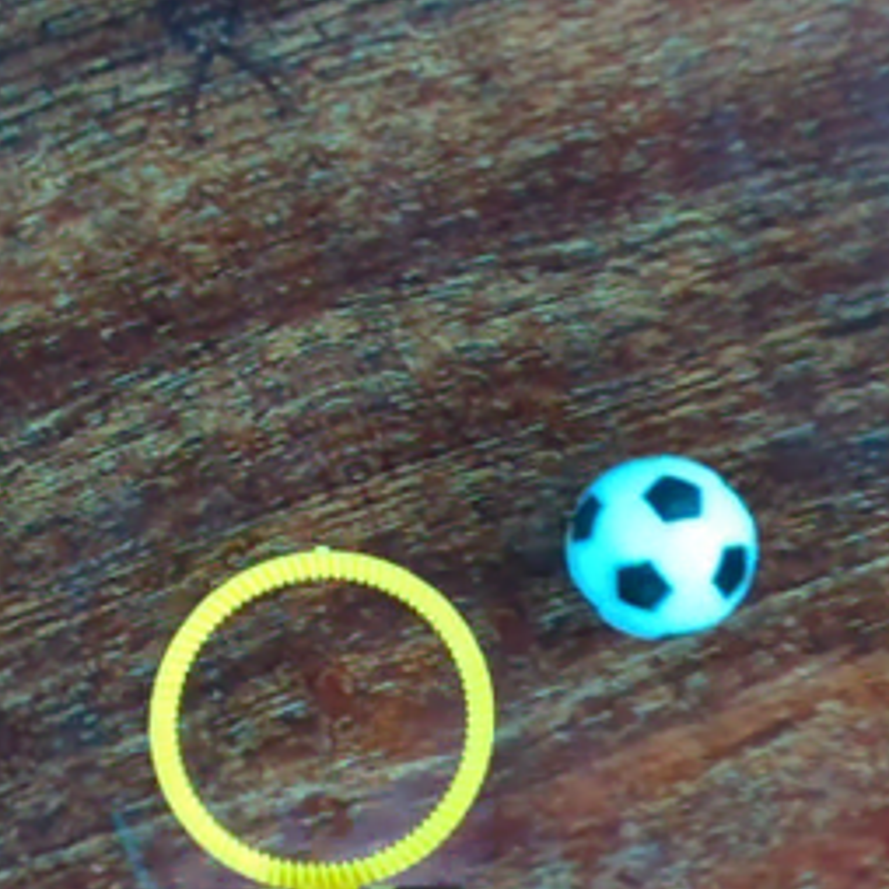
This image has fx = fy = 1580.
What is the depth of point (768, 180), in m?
0.33
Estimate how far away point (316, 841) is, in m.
0.32
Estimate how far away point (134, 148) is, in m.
0.32
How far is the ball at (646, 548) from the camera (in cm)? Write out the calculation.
Real size: about 3.6 cm
Opposite edges: (567, 562), (754, 531)
Size in pixels = sqrt((754 - 567)^2 + (562 - 531)^2) = 190 px
Depth = focal length * real size / size in pixels = 1580 * 3.6 / 190 = 29.9 cm
